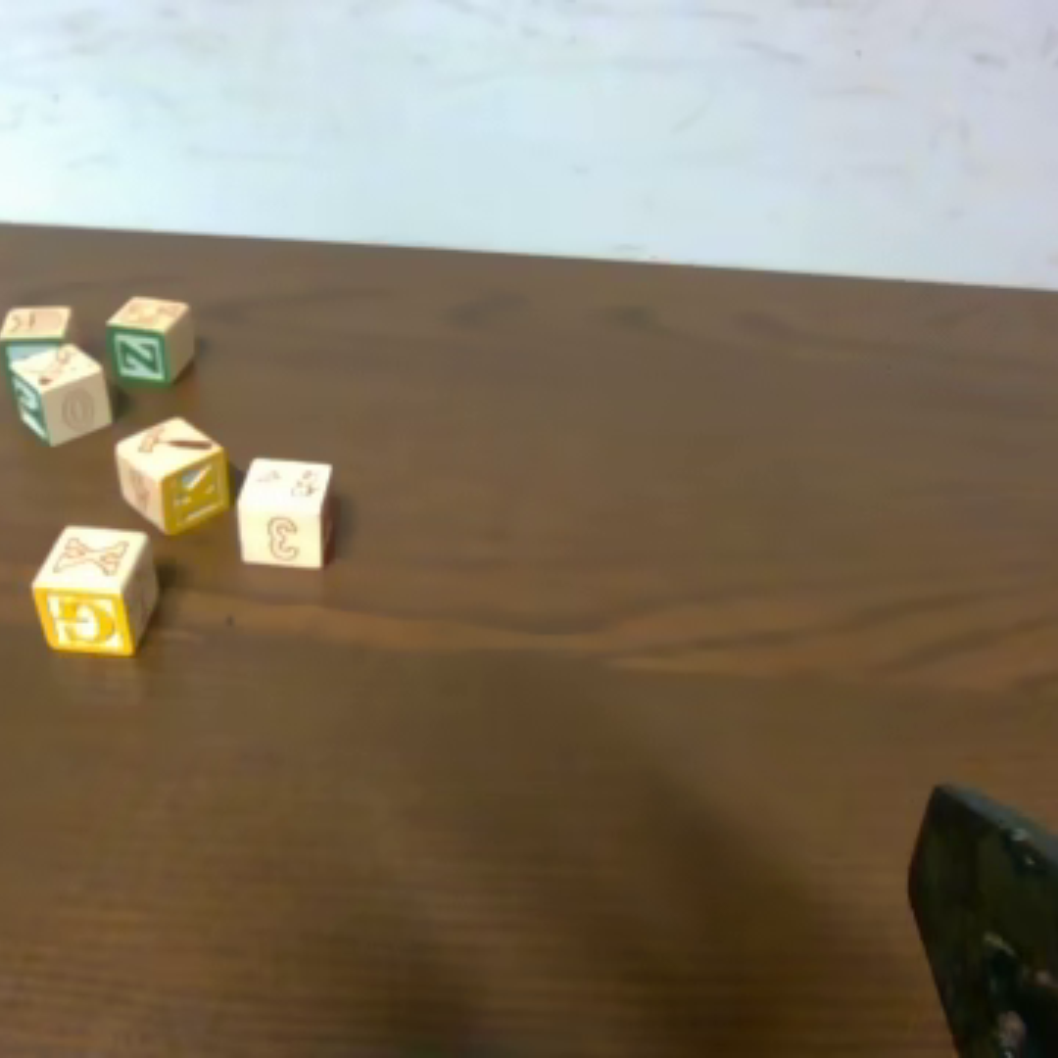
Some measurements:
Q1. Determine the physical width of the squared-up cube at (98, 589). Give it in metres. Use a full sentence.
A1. The squared-up cube at (98, 589) is approximately 0.040 metres in width.

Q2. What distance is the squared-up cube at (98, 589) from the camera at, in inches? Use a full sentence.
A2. Seen from the camera, the squared-up cube at (98, 589) lies at a depth of 12.0 inches.

